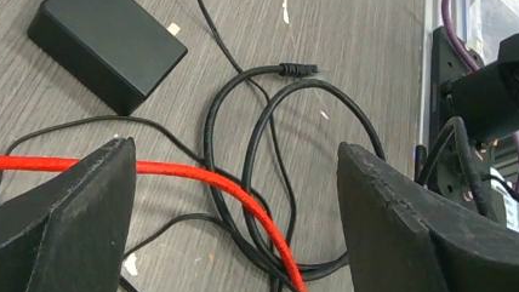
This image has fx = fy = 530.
The straight-line distance between the gripper tips and the black power brick is 0.146 m.
